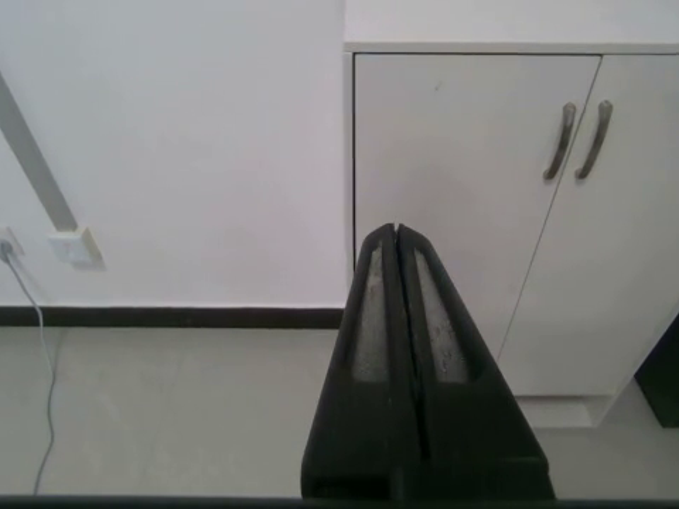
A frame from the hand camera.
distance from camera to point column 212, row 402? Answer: 42.2 inches
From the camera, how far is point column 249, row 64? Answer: 30.7 inches
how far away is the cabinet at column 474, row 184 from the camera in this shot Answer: 22.6 inches
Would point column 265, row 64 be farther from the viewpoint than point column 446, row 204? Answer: yes
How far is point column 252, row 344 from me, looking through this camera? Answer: 46.5 inches
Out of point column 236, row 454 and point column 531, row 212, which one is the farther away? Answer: point column 236, row 454
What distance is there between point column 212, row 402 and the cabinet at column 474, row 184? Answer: 31.5 inches
